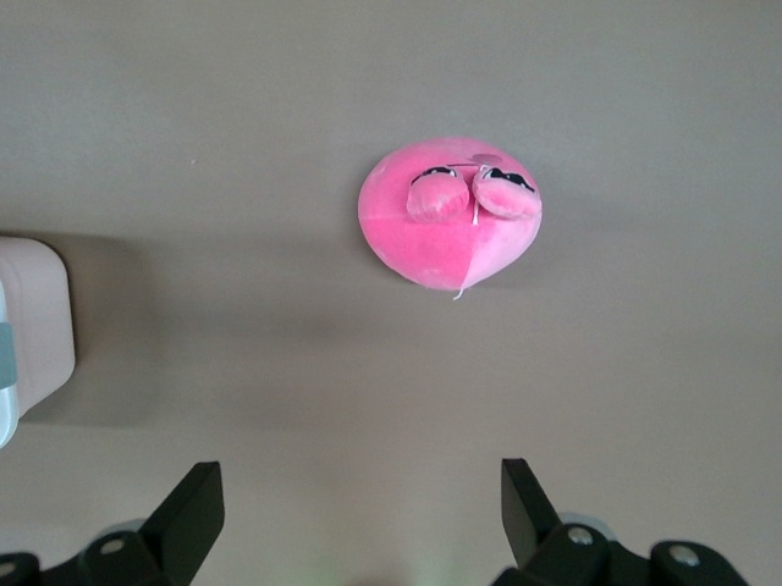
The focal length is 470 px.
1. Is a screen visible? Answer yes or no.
no
2. left/right + up/down from the gripper axis to the toy at pixel (449,225)
[mm] Roughly is fine.
The offset is 62 millimetres right and 91 millimetres up.
